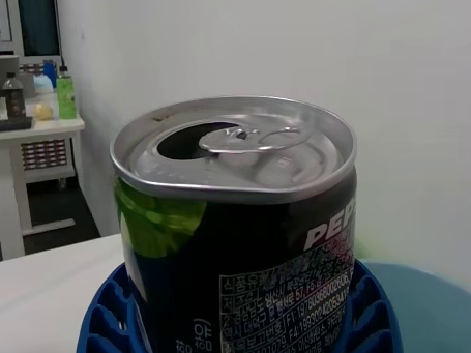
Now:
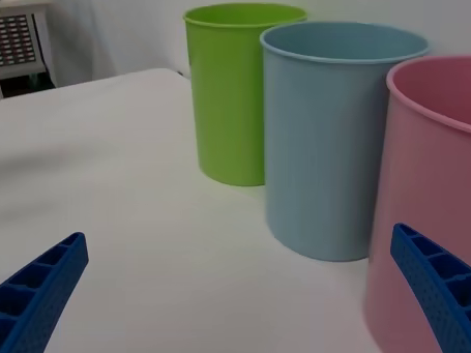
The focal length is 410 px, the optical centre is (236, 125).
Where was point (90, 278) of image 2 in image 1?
out of view
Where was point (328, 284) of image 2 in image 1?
out of view
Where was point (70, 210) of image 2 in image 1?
out of view
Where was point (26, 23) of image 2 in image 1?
hidden
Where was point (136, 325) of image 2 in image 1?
out of view
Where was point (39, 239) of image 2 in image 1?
out of view
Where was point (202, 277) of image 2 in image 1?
out of view
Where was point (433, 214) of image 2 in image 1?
out of view
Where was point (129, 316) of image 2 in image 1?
out of view
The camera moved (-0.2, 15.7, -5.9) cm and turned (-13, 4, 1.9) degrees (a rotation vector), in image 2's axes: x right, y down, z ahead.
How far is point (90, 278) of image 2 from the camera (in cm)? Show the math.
In image 1: out of view, so can't triangulate
Depth ≈ 41.7 cm
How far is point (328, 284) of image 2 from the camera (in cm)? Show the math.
In image 1: out of view, so can't triangulate
Depth ≈ 40.6 cm
